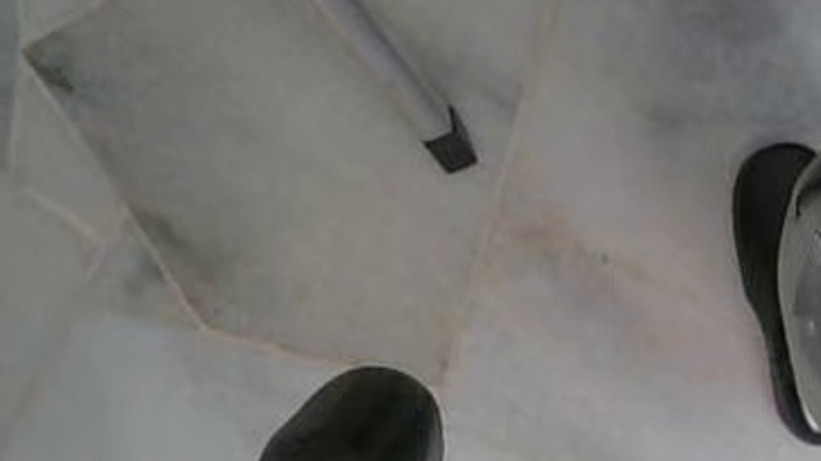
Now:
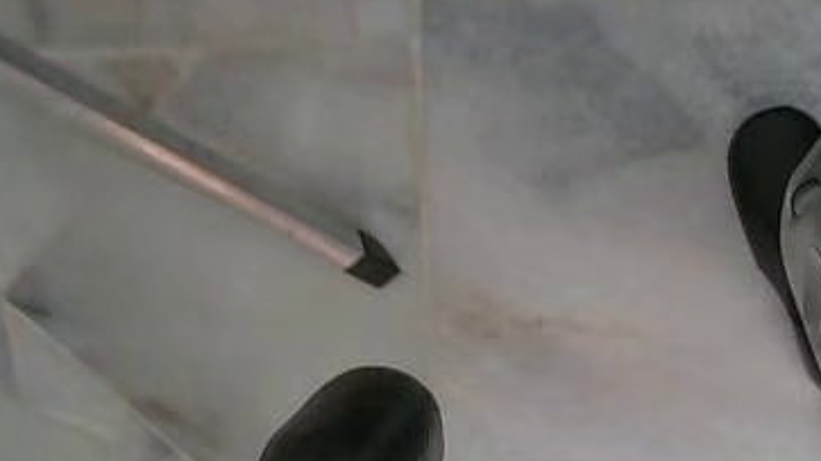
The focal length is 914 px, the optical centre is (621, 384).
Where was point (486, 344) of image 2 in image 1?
[541, 263]
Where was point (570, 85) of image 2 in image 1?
[715, 27]
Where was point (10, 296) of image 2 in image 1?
[30, 54]
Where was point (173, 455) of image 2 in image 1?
[162, 281]
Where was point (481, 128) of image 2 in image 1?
[611, 42]
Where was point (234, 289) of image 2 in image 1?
[291, 126]
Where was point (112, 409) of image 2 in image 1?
[109, 214]
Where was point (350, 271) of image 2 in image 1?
[427, 144]
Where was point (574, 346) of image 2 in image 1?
[630, 292]
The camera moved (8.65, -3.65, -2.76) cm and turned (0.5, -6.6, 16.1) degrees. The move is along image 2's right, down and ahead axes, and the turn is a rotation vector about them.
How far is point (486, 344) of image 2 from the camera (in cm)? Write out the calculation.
Match in image 1: (541, 263)
Lens distortion: small
Corrected for the turn = (541, 263) rotated by (-0.5, 6.6, -16.1) degrees = (616, 284)
Disparity in x = 616 − 486 = 130 px
Pixels from centre = 616 − 621 = -5 px
Depth = (focal length × move right − pixels from centre × move ahead) / disparity = (914 × 8.65 − (-5) × (-2.76)) / 130 = (7906.1 − 13.8) / 130 = 7892.3 / 130 = 60.7 cm
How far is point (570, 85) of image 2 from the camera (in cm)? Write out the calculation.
Match in image 1: (715, 27)
Lens distortion: small
Corrected for the turn = (715, 27) rotated by (-0.5, 6.6, -16.1) degrees = (718, 5)
Disparity in x = 718 − 570 = 148 px
Pixels from centre = 718 − 621 = 97 px
Depth = (focal length × move right − pixels from centre × move ahead) / disparity = (914 × 8.65 − 97 × (-2.76)) / 148 = (7906.1 − (-267.72)) / 148 = 8173.82 / 148 = 55.2 cm
